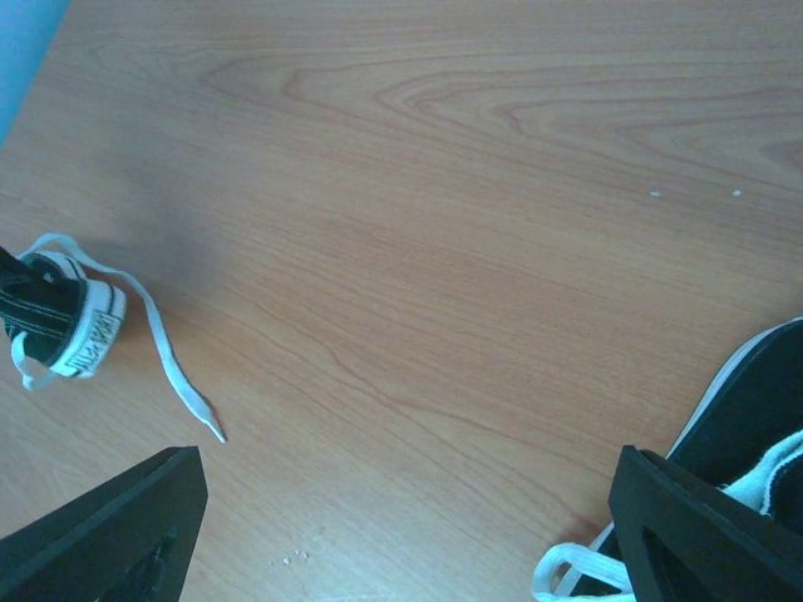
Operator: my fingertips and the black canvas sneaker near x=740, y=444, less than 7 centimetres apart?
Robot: No
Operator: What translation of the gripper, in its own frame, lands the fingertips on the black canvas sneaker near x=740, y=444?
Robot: Right by 12.9 centimetres / down by 6.0 centimetres / forward by 7.7 centimetres
